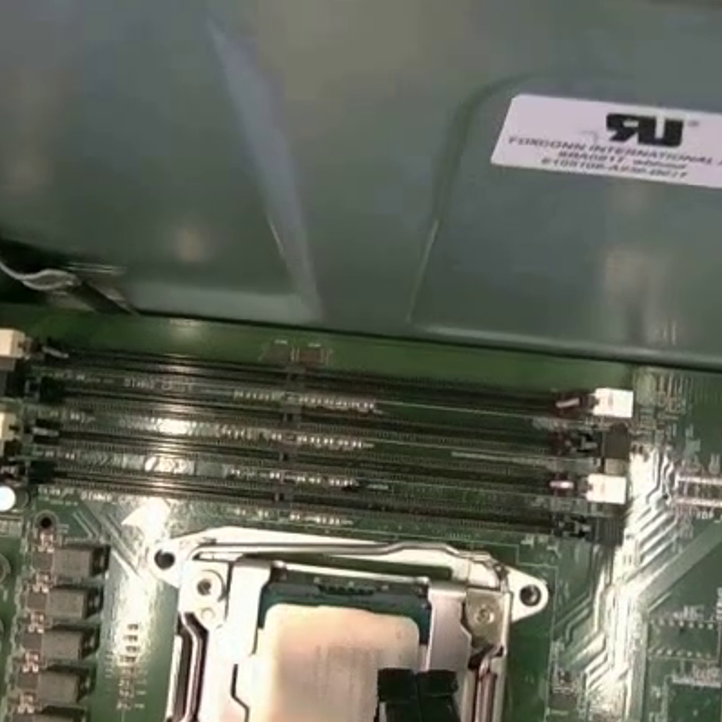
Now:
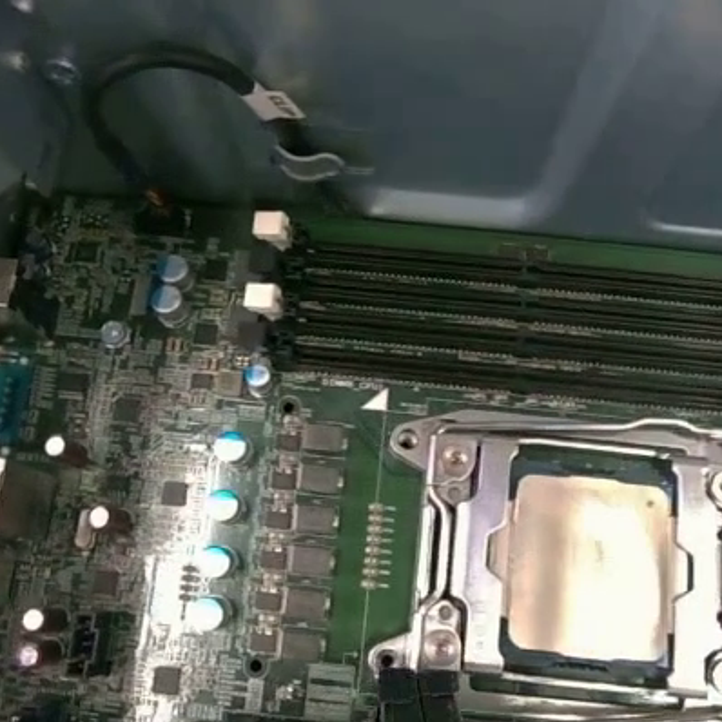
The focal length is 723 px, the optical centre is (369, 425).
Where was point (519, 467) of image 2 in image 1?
[269, 595]
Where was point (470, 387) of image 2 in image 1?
[233, 501]
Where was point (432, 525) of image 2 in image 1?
[183, 650]
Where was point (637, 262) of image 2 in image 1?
[416, 363]
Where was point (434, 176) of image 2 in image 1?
[186, 280]
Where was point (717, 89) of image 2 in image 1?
[417, 257]
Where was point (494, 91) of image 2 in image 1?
[190, 238]
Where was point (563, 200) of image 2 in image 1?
[325, 307]
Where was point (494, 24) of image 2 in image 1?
[145, 199]
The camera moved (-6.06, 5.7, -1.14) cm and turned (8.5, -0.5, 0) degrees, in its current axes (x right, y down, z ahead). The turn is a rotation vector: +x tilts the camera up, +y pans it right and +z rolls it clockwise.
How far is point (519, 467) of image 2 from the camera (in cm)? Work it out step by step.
In image 1: (269, 595)
Lens distortion: small
Without the rotation = (269, 595) rotated by (-8.5, 0.5, 0) degrees = (271, 713)
Shift in x = 271 - 519 = -248 px
Pixels from centre = 271 - 369 = -98 px
Depth = (focal length * move right - pixels from centre * move ahead) / shift = (723 * (-6.06) - (-98) * (-1.14)) / (-248) = (-4381.38 - 111.72) / (-248) = -4493.1 / (-248) = 18.1 cm
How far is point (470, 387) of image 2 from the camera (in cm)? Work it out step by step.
In image 1: (233, 501)
Lens distortion: small
Without the rotation = (233, 501) rotated by (-8.5, 0.5, 0) degrees = (236, 612)
Shift in x = 236 - 470 = -234 px
Pixels from centre = 236 - 369 = -133 px
Depth = (focal length * move right - pixels from centre * move ahead) / shift = (723 * (-6.06) - (-133) * (-1.14)) / (-234) = (-4381.38 - 151.62) / (-234) = -4533 / (-234) = 19.4 cm
